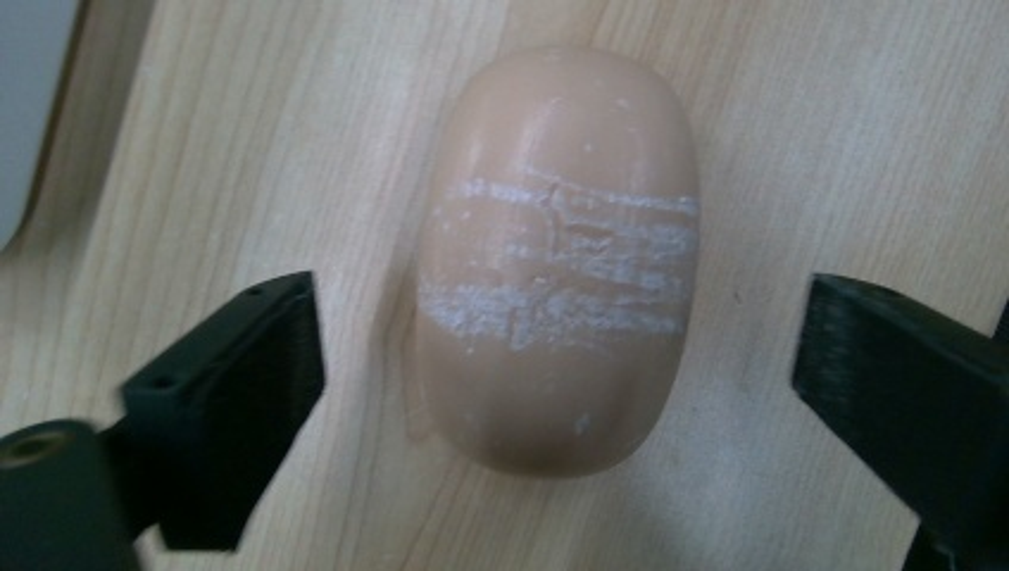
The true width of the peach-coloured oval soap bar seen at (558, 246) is 5.5 cm.
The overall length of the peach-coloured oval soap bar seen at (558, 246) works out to 8.7 cm.
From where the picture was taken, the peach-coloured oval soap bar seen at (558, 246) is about 9.8 cm away.
